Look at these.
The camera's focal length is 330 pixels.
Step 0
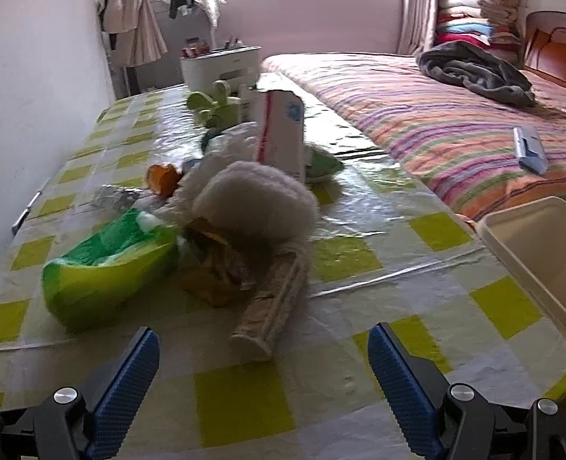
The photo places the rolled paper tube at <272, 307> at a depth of 0.210 m.
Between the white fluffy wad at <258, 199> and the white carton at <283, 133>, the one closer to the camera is the white fluffy wad.
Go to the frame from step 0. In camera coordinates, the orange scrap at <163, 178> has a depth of 0.367 m.
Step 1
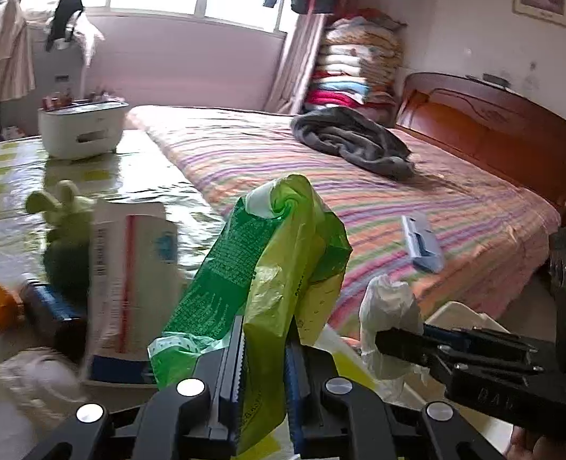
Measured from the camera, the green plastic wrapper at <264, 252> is 0.119 m away.
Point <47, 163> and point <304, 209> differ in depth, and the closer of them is point <304, 209>.
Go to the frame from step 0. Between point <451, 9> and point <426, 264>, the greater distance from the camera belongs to point <451, 9>.
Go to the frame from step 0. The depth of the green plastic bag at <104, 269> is 0.221 m.
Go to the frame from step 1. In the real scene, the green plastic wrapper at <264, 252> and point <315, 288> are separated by 0.026 m, point to point.
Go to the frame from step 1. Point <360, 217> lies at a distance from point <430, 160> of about 1.191 m.
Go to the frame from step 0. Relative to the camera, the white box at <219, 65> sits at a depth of 0.730 m.
